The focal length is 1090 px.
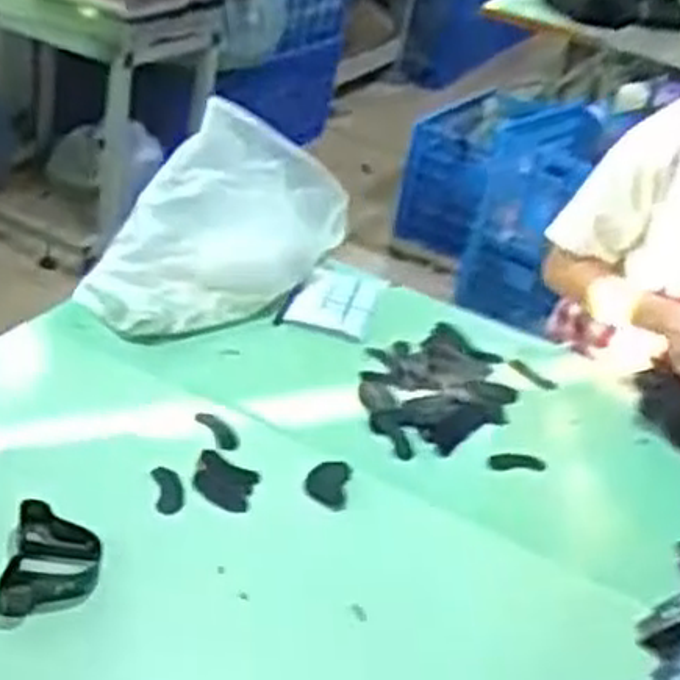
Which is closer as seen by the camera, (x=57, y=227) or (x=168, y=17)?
(x=168, y=17)

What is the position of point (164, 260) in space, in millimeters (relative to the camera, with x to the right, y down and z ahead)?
(-246, -112, 1519)

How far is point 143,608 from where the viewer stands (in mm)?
1072

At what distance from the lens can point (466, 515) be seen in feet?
4.188

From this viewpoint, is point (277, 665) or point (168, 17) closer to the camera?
point (277, 665)

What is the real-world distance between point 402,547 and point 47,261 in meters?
1.742

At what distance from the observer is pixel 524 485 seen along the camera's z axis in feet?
4.461

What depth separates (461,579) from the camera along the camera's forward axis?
3.869 ft

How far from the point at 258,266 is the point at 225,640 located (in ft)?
2.092

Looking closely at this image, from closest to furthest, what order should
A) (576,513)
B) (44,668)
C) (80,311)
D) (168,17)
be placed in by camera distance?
1. (44,668)
2. (80,311)
3. (576,513)
4. (168,17)

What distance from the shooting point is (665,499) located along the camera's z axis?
1.507 metres

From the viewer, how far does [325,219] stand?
1.597 meters

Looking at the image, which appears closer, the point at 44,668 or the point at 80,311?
the point at 44,668

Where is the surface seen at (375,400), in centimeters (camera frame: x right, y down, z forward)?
(4.6, 7.9, 141.2)

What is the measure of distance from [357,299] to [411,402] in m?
0.246

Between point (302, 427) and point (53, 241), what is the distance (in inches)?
60.21

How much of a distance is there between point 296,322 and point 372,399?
0.711 ft

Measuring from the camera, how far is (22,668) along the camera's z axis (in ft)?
3.386

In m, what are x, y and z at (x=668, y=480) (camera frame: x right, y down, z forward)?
(0.446, 0.192, 1.508)

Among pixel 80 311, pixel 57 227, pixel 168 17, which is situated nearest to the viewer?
pixel 80 311

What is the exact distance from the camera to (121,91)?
2499mm

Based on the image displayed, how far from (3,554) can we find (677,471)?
0.922 metres

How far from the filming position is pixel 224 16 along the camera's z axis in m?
2.484
